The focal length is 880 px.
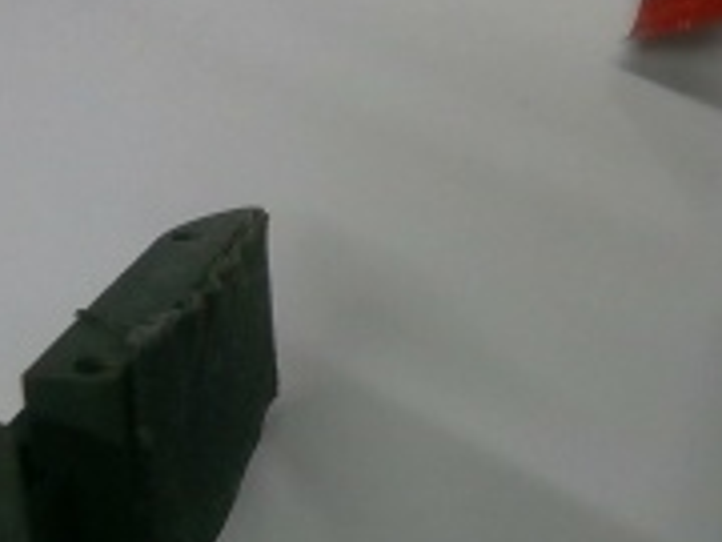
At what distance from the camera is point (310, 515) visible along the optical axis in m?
0.111

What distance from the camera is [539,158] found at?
0.409 feet

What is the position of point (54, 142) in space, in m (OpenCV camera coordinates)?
(-0.045, -0.020, 0.137)

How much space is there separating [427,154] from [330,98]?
0.018 meters

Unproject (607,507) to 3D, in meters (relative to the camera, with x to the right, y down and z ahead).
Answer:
(0.030, 0.029, 0.106)

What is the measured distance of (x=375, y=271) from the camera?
0.401 ft

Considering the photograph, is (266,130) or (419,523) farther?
(266,130)

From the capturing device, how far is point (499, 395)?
0.113 meters

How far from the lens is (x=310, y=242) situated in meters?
0.125

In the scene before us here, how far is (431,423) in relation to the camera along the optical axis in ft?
0.371

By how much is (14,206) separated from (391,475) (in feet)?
0.223

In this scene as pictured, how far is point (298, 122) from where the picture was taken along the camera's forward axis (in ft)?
0.435

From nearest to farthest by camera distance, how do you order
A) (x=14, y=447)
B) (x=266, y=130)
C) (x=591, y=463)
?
(x=14, y=447) < (x=591, y=463) < (x=266, y=130)

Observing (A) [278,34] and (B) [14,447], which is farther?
(A) [278,34]

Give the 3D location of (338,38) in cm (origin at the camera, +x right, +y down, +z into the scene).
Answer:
(-0.3, -3.7, 13.8)

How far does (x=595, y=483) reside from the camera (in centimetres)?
10.7

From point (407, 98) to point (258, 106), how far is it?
0.023 meters

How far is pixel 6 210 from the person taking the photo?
0.134 meters

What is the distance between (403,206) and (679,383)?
0.045m

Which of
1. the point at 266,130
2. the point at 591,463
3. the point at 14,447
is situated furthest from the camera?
the point at 266,130

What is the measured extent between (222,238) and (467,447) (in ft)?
0.143

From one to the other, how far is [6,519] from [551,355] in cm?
7.2

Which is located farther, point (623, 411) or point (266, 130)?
point (266, 130)
